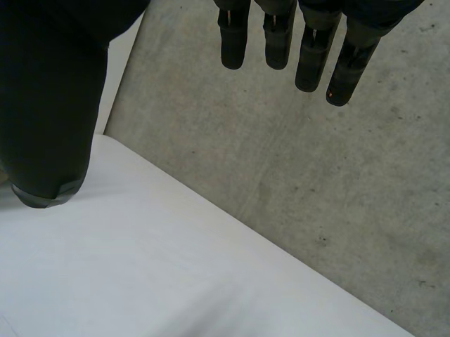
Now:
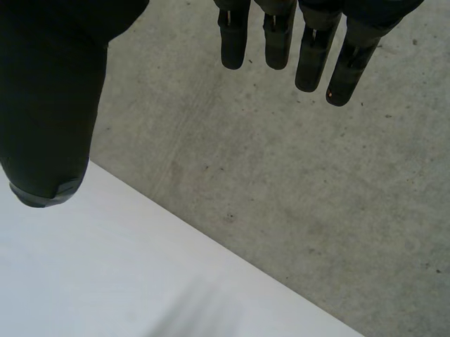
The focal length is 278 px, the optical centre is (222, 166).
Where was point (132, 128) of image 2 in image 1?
[219, 149]
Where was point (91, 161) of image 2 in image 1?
[179, 182]
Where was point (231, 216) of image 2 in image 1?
[324, 239]
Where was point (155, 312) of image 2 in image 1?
out of view
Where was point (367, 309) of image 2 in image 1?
out of view
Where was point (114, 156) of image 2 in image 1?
[201, 177]
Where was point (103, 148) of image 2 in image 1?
[191, 169]
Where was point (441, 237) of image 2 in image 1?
out of view
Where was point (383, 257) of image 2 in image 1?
out of view
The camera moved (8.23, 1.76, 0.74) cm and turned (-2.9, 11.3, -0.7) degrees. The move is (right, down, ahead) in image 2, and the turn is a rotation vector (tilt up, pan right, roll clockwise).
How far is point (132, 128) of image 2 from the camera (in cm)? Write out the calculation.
In image 1: (219, 149)
Lens distortion: small
Without the rotation = (219, 149) rotated by (2.9, -11.3, 0.7) degrees = (163, 134)
Parallax in x = 163 - 132 = 31 px
Pixels from centre = 163 - 222 = -59 px
Depth = (focal length * move right - pixels from centre * move ahead) / parallax = (278 * 8.23 - (-59) * 0.74) / 31 = (2287.94 - (-43.66)) / 31 = 2331.6 / 31 = 75.2 cm
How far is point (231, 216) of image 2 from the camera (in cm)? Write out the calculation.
In image 1: (324, 239)
Lens distortion: small
Without the rotation = (324, 239) rotated by (2.9, -11.3, 0.7) degrees = (264, 222)
Parallax in x = 264 - 231 = 33 px
Pixels from centre = 264 - 222 = 42 px
Depth = (focal length * move right - pixels from centre * move ahead) / parallax = (278 * 8.23 - 42 * 0.74) / 33 = (2287.94 - 31.08) / 33 = 2256.86 / 33 = 68.4 cm
